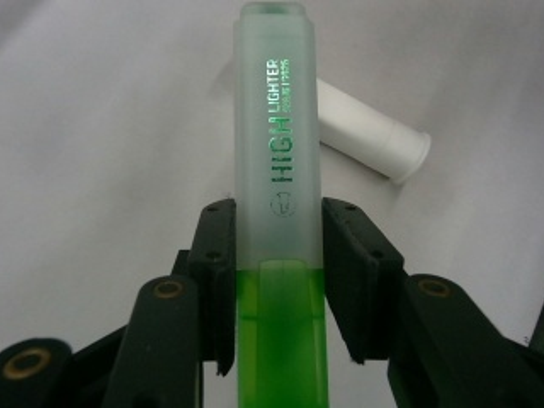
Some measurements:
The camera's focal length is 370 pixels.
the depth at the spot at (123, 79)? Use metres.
About 0.166 m
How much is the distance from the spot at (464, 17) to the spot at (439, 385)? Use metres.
About 0.242 m
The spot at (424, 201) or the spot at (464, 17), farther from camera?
The spot at (464, 17)
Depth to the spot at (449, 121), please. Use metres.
About 0.209 m
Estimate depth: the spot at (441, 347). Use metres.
About 0.055 m
